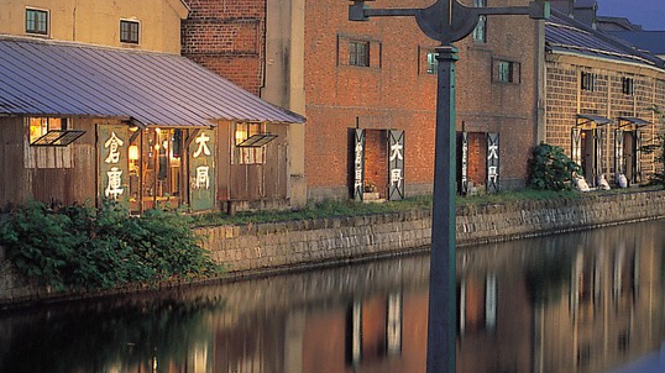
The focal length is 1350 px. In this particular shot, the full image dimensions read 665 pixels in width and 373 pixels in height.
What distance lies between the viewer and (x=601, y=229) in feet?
147

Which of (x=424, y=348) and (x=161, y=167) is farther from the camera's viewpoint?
(x=161, y=167)

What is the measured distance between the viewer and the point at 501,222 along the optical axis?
38750 millimetres

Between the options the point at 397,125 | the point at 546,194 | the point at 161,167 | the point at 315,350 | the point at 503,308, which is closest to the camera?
the point at 315,350

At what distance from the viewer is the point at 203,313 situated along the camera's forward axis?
22.7 m

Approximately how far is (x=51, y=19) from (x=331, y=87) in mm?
8566

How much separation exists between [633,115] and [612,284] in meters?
30.7

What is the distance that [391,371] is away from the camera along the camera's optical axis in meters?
18.3

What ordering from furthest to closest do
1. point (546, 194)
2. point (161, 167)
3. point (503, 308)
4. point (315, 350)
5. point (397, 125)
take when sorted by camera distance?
1. point (546, 194)
2. point (397, 125)
3. point (161, 167)
4. point (503, 308)
5. point (315, 350)

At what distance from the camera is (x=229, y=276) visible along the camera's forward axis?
89.1 feet

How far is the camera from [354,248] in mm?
31655

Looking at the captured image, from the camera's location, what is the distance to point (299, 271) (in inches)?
1150

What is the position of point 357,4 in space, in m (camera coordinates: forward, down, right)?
(9.31, -1.26, 0.18)

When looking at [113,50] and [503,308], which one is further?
[113,50]

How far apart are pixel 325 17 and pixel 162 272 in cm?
1218

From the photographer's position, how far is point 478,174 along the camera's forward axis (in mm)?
45147

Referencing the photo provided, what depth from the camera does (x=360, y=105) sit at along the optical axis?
37.0 metres

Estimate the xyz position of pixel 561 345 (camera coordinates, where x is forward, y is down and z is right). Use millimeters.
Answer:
(20682, 2455, 3534)

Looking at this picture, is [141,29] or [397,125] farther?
[397,125]

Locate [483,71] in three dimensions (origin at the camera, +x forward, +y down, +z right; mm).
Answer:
(45062, -3884, 5080)

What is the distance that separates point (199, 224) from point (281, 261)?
226 cm

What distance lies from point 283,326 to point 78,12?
11.8 meters

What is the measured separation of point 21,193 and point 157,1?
950 centimetres
